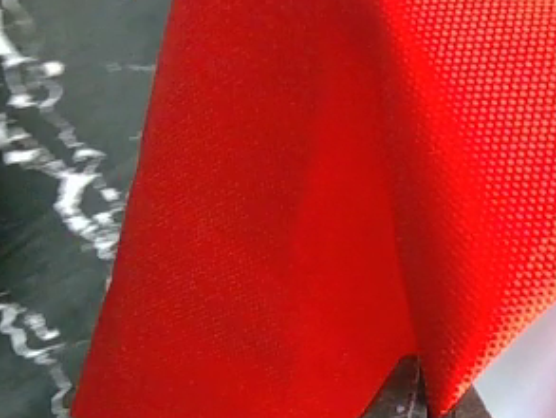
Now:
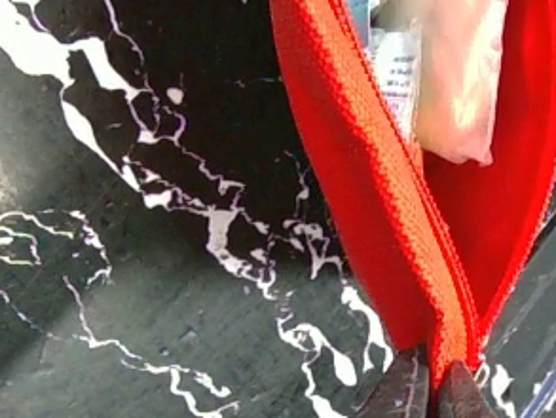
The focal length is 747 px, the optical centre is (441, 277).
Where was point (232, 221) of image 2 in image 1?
[86, 185]
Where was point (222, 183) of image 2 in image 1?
[80, 151]
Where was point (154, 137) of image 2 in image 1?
[25, 102]
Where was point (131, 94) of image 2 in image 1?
[12, 61]
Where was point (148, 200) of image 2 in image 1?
[8, 157]
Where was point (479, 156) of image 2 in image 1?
hidden
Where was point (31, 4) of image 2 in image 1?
out of view
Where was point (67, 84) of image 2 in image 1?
out of view
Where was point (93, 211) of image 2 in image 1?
out of view
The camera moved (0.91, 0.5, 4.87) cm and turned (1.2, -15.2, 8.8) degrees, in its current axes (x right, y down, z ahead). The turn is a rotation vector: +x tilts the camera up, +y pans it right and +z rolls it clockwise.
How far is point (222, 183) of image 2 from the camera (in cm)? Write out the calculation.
Same point in image 1: (80, 151)
Lens distortion: small
Without the rotation = (80, 151) rotated by (-1.2, 15.2, -8.8) degrees = (289, 214)
Shift in x = 289 − 222 = 67 px
Pixels from centre = 289 − 441 = -152 px
Depth = (focal length × move right − pixels from centre × move ahead) / shift = (747 × 0.91 − (-152) × 4.87) / 67 = (679.77 − (-740.24)) / 67 = 1420.01 / 67 = 21.2 cm
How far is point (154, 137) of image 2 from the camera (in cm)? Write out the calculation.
Same point in image 1: (25, 102)
Lens distortion: too large to triangulate
Depth by eye ≈ 19.9 cm
